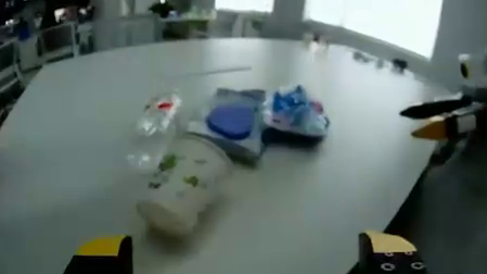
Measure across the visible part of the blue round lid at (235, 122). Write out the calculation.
Actual size ≈ 7.6 cm
Edges: (206, 122), (253, 122)
Apparent size = 253 - 206 = 47 px
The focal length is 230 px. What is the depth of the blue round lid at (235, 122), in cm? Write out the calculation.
Distance from the camera = focal length · actual size / apparent size = 230 · 7.6 / 47 = 37.2 cm
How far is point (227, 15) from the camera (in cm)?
294.2
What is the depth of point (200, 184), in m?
0.195
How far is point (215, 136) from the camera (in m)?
0.341
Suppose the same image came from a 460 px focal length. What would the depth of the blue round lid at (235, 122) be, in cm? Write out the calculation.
Distance from the camera = focal length · actual size / apparent size = 460 · 7.6 / 47 = 74.4 cm
